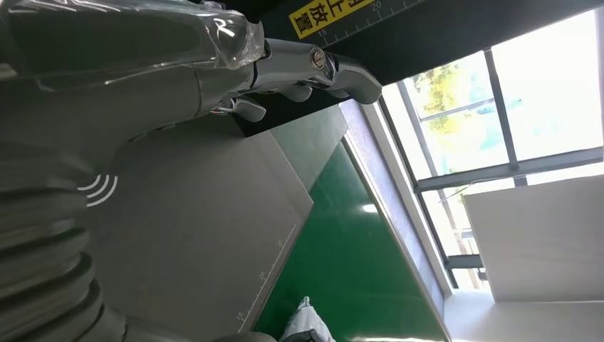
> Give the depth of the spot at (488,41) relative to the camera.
Approx. 16.7 cm.
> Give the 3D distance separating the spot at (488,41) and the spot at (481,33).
Approx. 0.6 cm.
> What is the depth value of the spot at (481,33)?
Approx. 16.6 cm.
